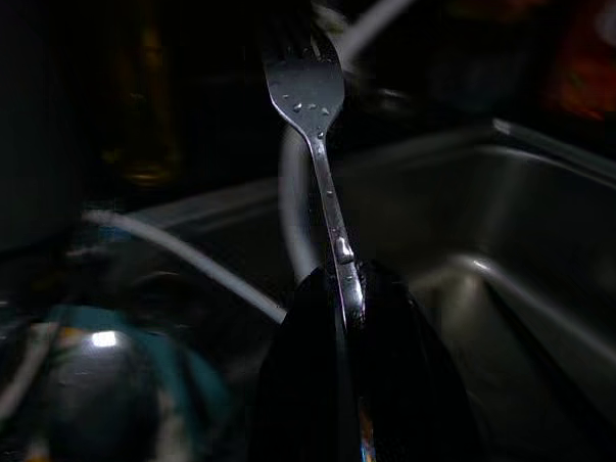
Query: The spot at pixel (448, 140) vs the fork @ (313, 104), which is nearer the lens?
Result: the fork @ (313, 104)
Query: I'd like to know which is nearer the camera: the spot at pixel (385, 163) or the spot at pixel (472, 222).
Result: the spot at pixel (385, 163)
Query: What distance separates the spot at pixel (193, 221) from the camera? No need to be exact.
Result: 14 inches
Query: How long would a straight line from the spot at pixel (472, 222) to the fork @ (313, 104) be? No need to be exact.
Result: 20 inches
Query: Next, the distance between the spot at pixel (385, 163) and the spot at pixel (62, 321). No need to be exact.
Result: 14 inches
Query: Camera distance of the spot at pixel (607, 17)? No need to be exact.
Result: 18 inches
Query: i need the depth for the spot at pixel (27, 384)
No need to be exact.
Result: 7 inches
